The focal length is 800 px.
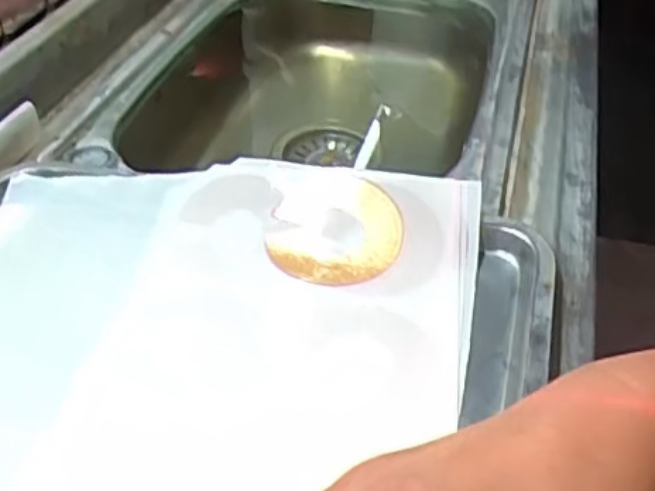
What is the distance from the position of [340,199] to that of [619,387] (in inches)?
11.31

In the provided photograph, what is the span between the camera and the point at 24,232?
0.53 m

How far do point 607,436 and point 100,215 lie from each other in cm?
38.8

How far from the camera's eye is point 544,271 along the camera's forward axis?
45.7cm

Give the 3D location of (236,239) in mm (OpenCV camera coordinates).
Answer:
(-58, -4, 504)

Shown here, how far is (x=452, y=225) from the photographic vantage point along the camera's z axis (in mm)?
491

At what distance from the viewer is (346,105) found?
3.017 feet

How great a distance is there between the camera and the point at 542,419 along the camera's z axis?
0.766 feet

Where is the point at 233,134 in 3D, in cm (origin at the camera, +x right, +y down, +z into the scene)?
(-12.7, -15.0, 107.8)

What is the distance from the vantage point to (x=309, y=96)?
951 millimetres

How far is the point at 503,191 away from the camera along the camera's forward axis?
54.9 centimetres

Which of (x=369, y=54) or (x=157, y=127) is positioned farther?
(x=157, y=127)

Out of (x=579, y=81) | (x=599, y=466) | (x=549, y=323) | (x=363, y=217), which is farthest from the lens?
(x=579, y=81)

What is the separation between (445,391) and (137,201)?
0.795 ft

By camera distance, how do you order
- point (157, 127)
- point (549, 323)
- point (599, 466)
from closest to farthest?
point (599, 466) < point (549, 323) < point (157, 127)

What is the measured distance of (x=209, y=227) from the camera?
20.16 inches

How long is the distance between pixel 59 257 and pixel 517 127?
0.35 metres

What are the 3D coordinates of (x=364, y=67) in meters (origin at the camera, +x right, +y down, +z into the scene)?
(0.039, -0.187, 0.839)

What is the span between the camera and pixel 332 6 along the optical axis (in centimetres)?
97.6

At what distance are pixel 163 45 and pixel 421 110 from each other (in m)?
0.28

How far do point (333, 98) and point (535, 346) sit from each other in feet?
1.88

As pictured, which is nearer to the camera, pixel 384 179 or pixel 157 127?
pixel 384 179

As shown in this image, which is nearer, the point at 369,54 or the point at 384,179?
the point at 384,179
